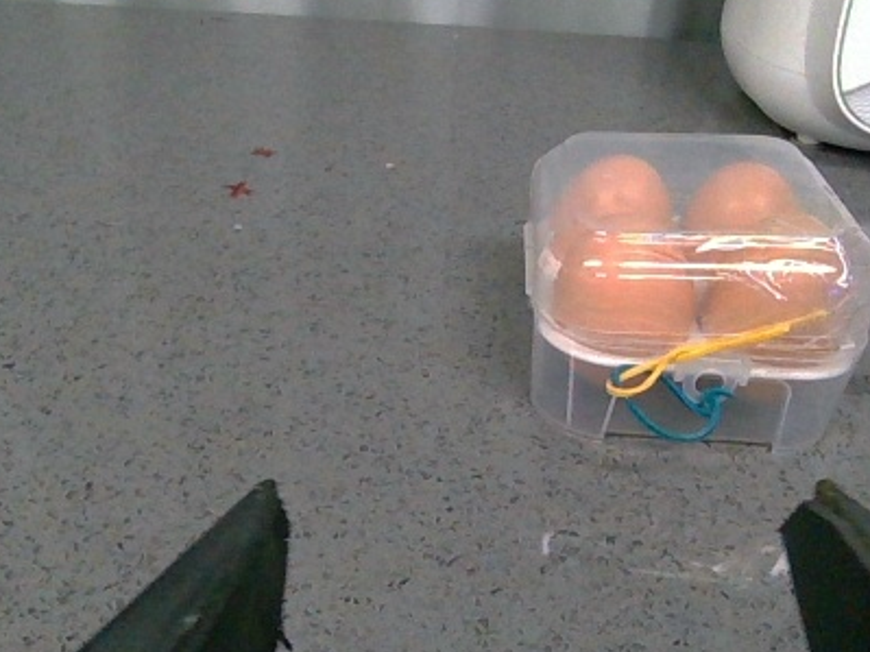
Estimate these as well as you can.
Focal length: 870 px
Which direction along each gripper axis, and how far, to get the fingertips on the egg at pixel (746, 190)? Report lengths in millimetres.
88 right, 35 down, 195 forward
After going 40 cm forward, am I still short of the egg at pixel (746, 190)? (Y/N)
N
